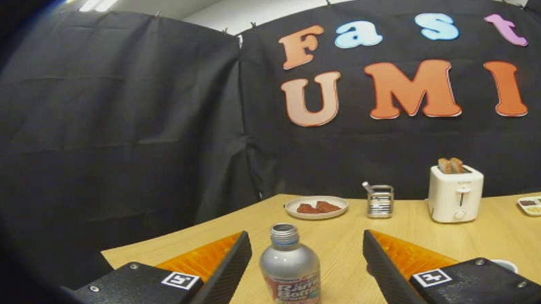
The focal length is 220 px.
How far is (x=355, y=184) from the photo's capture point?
81.2cm

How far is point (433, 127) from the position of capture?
2.009 ft

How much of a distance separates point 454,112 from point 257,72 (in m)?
0.892

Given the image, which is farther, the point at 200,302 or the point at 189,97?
the point at 189,97

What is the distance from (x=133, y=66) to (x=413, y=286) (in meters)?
1.033

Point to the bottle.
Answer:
(290, 269)

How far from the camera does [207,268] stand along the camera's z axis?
0.086m

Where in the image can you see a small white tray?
(540, 205)

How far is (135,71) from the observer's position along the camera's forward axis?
29.22 inches

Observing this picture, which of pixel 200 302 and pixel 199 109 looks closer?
pixel 200 302

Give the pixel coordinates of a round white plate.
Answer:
[316, 207]

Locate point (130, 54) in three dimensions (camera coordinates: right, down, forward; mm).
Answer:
(-600, -462, 715)

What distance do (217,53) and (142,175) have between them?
74.1cm

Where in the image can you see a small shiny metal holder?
[380, 202]

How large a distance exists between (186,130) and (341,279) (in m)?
0.852

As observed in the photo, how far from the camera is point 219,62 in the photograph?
1025 mm

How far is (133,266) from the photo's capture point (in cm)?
7.0

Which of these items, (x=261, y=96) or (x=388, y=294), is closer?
(x=388, y=294)

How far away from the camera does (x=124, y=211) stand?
0.712 metres

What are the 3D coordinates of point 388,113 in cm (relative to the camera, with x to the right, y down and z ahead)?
(41.5, -16.2, 70.8)

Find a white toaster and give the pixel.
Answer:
(455, 194)

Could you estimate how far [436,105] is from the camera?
1.952 ft
